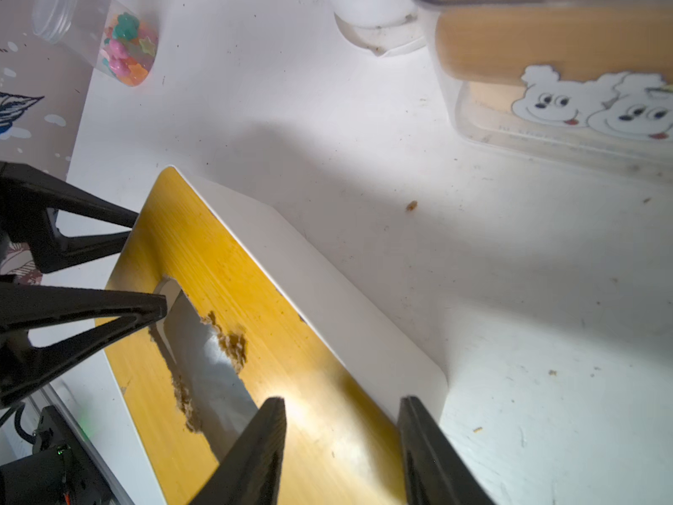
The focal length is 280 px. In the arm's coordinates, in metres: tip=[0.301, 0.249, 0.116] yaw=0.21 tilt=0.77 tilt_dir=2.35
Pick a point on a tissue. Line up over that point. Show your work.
Tissue: at (205, 362)
Going straight down, the gripper lands at: (357, 398)
Gap right in the image ~ -0.087 m
Gap up in the image ~ 0.002 m
Image right, in the arm's axes = (cos(yaw), sin(yaw)) = (cos(0.21), sin(0.21)) = (0.978, 0.208)
Image up, in the arm's axes = (-sin(yaw), cos(yaw)) = (-0.208, 0.978)
Move = gap right * image right + gap up * image up = -0.087 * (0.978, 0.208) + 0.002 * (-0.208, 0.978) = (-0.086, -0.016) m
Goal = tip + move = (0.301, 0.249) + (-0.086, -0.016) = (0.215, 0.233) m
Distance to move = sqrt((-0.086)**2 + (-0.016)**2) = 0.087 m
Already lined up (within 0.02 m)? 0.087 >= 0.02, so no
